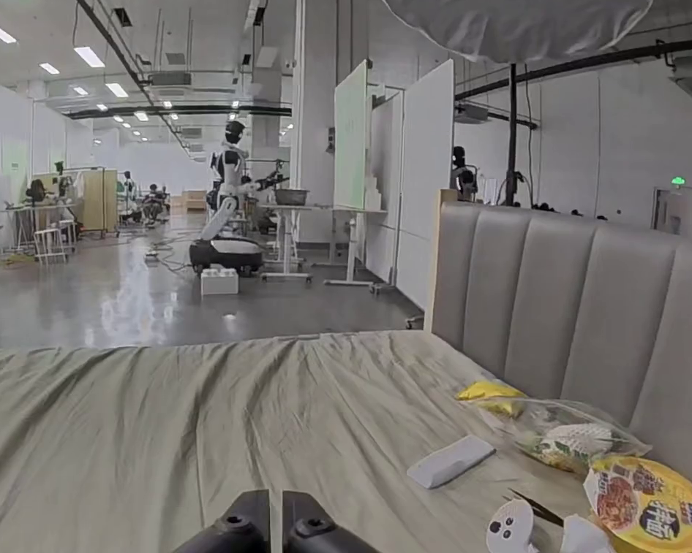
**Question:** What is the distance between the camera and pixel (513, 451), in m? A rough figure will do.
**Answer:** 0.6 meters

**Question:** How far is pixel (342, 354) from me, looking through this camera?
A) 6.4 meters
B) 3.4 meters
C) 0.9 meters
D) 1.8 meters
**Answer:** C

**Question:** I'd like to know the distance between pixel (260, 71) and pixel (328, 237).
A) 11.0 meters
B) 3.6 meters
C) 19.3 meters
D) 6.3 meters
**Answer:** B

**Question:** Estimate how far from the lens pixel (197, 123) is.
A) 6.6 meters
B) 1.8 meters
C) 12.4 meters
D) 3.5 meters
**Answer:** A

